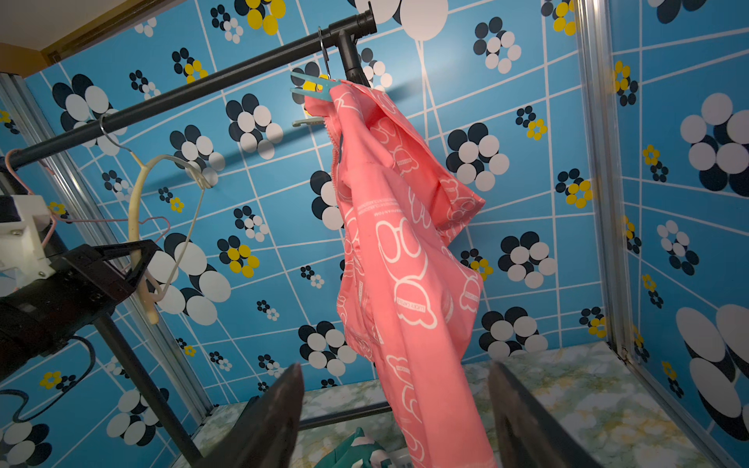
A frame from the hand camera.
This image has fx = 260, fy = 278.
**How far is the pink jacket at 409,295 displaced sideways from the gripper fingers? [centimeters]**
Right: 1.2 centimeters.

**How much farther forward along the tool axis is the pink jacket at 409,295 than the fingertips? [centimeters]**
6.3 centimeters.

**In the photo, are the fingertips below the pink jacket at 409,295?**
Yes.

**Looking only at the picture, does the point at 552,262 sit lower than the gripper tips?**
No.

